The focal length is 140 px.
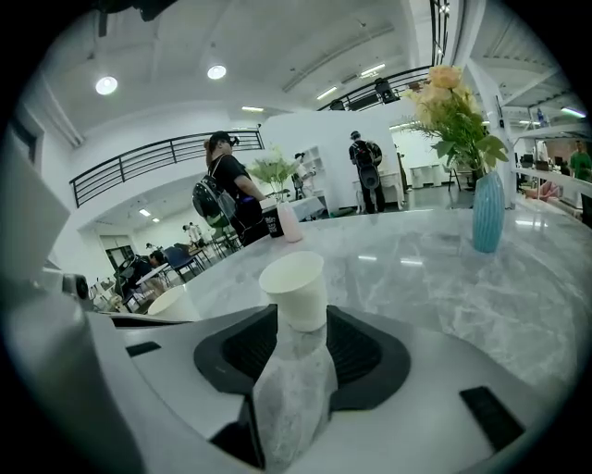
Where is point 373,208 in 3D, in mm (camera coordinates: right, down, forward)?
(1570, -637, 2722)

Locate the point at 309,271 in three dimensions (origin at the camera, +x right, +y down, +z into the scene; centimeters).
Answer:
(1.0, 3.1, 12.9)

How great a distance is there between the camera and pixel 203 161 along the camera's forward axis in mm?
3213

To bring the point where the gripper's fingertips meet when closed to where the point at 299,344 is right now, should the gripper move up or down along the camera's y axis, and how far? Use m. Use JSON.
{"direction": "down", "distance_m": 0.065}

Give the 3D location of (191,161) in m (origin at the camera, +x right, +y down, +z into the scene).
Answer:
(-2.937, -2.106, 2.961)

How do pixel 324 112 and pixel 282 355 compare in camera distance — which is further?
pixel 324 112

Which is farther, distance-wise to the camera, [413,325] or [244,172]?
[244,172]

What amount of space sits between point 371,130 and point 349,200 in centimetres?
173.6

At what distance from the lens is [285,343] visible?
0.455 ft

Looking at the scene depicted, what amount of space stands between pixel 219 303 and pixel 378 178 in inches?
114.78

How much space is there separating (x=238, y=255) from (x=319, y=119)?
3.961 metres

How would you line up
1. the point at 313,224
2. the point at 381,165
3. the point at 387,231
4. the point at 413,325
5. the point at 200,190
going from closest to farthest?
the point at 413,325, the point at 387,231, the point at 313,224, the point at 200,190, the point at 381,165

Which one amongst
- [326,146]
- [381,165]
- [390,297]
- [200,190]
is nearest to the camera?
[390,297]

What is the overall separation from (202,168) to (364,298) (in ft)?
15.063

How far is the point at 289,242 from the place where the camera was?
469mm

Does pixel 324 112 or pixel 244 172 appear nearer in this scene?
pixel 244 172

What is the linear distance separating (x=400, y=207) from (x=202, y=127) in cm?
575.2

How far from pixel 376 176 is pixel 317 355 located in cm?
280.2

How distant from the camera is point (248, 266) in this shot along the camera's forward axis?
385mm

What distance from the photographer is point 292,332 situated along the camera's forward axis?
15.1 centimetres

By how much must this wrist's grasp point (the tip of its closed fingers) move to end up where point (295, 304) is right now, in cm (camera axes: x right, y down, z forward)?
(0.4, 0.9, 1.9)

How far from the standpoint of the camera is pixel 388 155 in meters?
2.437

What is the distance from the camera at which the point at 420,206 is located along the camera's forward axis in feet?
7.537

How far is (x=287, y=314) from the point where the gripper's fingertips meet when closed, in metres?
0.040

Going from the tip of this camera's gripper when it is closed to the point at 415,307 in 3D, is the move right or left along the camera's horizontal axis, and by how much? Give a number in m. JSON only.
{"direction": "right", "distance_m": 0.139}

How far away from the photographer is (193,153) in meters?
2.999

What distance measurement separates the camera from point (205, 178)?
96.3 centimetres
